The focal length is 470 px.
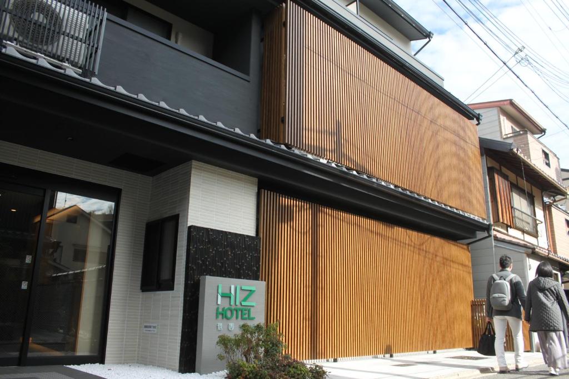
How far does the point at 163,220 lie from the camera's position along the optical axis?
8016 mm

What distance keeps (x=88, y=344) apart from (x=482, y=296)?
11.5 m

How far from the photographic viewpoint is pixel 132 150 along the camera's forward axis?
24.0 feet

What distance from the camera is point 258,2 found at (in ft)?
31.3

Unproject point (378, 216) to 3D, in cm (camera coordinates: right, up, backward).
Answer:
(225, -64, -1123)

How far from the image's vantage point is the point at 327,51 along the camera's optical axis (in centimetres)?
1029

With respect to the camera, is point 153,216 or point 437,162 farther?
point 437,162

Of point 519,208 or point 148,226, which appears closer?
point 148,226

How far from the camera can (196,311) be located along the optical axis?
7160 mm

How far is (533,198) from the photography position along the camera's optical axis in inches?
783

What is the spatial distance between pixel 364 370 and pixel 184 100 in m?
5.55

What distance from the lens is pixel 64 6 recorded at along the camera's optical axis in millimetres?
6629

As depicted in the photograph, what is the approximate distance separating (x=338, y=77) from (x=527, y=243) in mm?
10830

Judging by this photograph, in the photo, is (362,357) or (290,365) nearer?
(290,365)

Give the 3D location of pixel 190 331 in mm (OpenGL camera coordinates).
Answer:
(-1414, -2140, -7059)

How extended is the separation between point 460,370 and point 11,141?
7.94m

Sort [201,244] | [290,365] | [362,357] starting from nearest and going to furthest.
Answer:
1. [290,365]
2. [201,244]
3. [362,357]

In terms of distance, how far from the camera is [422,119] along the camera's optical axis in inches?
519

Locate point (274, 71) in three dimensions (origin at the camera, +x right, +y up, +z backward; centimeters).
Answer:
(-19, 236, -931)

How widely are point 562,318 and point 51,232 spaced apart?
8.22 m

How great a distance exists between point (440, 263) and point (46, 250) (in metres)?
9.54

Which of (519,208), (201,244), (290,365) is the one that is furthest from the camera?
(519,208)

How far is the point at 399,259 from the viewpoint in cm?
1120
